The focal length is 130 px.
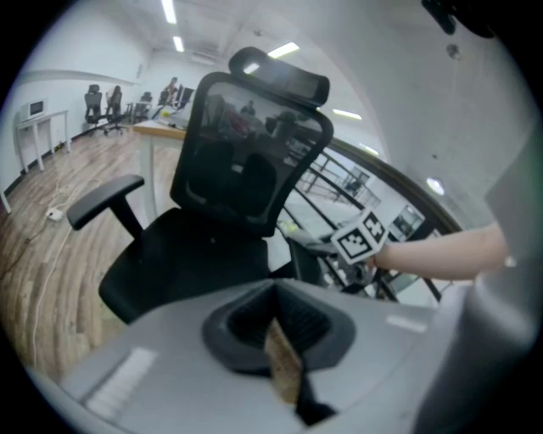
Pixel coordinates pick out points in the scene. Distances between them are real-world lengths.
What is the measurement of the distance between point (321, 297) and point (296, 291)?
0.020m

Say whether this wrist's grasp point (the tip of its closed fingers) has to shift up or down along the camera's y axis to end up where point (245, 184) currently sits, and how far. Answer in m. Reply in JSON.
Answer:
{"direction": "up", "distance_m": 0.172}

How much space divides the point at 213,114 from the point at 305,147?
346 millimetres

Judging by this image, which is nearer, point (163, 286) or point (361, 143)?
point (163, 286)

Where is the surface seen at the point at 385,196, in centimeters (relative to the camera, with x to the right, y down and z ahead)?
(426.0, -77.9, 382.1)

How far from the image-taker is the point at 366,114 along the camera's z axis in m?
2.748

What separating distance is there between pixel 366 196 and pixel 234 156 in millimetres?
4800

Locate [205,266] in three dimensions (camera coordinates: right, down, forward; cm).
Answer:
(-21.5, 16.2, 37.2)

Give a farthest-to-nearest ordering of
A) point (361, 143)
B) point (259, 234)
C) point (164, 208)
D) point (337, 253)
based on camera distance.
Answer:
point (361, 143), point (164, 208), point (259, 234), point (337, 253)

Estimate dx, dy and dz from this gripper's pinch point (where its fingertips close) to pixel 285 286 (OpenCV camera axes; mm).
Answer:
(3, 4, -13)

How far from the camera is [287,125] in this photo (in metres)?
0.384

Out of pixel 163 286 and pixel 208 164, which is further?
pixel 208 164

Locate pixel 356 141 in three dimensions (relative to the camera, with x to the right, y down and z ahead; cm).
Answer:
(306.6, -272.1, 372.1)

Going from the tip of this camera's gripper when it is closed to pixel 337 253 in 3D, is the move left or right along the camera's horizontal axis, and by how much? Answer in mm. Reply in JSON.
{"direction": "right", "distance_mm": 131}

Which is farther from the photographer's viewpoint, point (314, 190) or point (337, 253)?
point (314, 190)

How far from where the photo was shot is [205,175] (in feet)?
1.374

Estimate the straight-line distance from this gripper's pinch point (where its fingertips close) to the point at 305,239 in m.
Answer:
0.248

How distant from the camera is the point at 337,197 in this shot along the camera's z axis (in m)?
2.959

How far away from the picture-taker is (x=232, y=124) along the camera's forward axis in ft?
1.201

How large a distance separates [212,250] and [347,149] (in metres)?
0.769

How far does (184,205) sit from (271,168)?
394 mm

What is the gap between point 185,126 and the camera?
1.269ft

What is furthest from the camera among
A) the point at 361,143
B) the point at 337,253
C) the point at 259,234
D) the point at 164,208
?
the point at 361,143

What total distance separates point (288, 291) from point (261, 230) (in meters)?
0.453

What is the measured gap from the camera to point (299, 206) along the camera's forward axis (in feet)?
7.782

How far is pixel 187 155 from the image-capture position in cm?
38.0

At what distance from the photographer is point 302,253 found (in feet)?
1.130
